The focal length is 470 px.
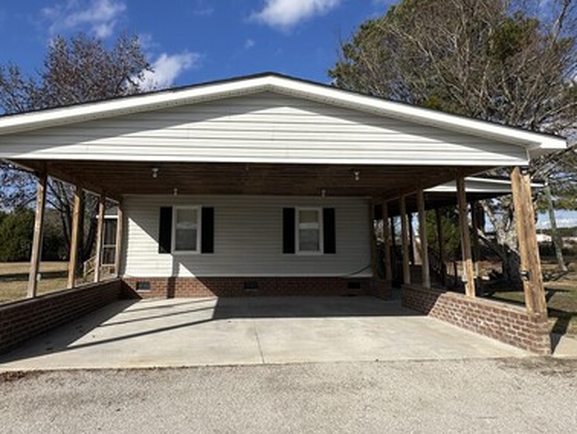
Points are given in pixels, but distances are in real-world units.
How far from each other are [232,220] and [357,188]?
321 cm

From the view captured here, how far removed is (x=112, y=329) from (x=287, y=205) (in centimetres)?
567

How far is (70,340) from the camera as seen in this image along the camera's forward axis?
667 centimetres

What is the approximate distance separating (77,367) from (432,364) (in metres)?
4.09

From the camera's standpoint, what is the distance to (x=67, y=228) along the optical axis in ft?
68.7

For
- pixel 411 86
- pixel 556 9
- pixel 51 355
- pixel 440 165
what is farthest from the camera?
pixel 411 86

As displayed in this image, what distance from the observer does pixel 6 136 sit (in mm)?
5570

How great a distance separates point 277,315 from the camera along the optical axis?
8.93 meters

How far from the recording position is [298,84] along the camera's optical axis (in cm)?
616

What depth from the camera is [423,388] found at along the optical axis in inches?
191

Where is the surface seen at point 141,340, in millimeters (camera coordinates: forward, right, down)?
(6802, -2147, 1753)

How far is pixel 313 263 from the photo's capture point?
12.1 meters

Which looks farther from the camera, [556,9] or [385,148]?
[556,9]

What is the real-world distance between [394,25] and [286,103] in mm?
12355

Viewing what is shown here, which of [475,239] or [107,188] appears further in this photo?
[475,239]

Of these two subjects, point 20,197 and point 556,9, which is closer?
point 556,9

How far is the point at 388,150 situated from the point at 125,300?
24.9 ft

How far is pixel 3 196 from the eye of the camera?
60.1 ft

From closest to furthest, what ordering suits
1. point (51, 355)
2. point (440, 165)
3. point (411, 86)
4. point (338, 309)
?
point (51, 355) → point (440, 165) → point (338, 309) → point (411, 86)

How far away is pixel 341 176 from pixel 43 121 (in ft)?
17.9

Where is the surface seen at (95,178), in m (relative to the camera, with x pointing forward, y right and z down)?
(9.00, -3.86, -0.79)

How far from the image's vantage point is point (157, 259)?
1151 centimetres

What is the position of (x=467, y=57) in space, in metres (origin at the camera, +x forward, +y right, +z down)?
(14.79, 5.67, -5.11)
